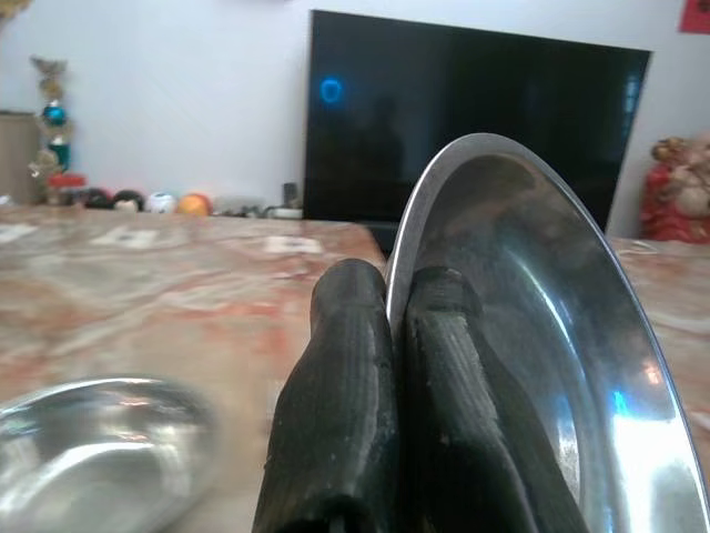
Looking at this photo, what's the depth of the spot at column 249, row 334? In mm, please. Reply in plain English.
The spot at column 249, row 334 appears at a camera distance of 478 mm.
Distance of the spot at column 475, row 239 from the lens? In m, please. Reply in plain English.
The spot at column 475, row 239 appears at a camera distance of 0.174 m.
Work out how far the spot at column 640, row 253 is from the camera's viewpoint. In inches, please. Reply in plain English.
Seen from the camera, the spot at column 640, row 253 lies at a depth of 38.2 in.
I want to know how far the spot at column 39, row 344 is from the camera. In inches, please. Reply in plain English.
The depth of the spot at column 39, row 344 is 16.4 in.
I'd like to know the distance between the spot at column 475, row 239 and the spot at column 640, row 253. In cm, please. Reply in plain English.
Measured point to point, the spot at column 475, row 239 and the spot at column 640, row 253 are 97.5 cm apart.
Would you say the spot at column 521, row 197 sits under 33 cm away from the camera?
yes
